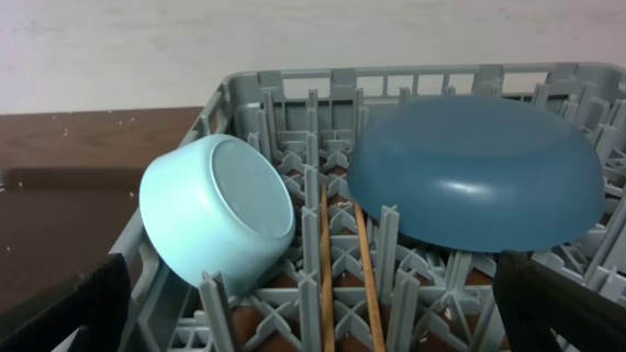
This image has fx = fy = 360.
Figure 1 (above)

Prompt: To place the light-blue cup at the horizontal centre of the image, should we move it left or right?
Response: Right

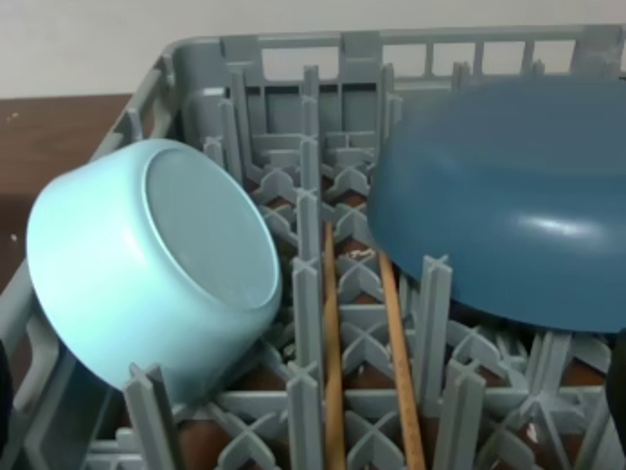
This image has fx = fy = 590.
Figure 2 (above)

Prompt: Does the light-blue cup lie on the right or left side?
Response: Left

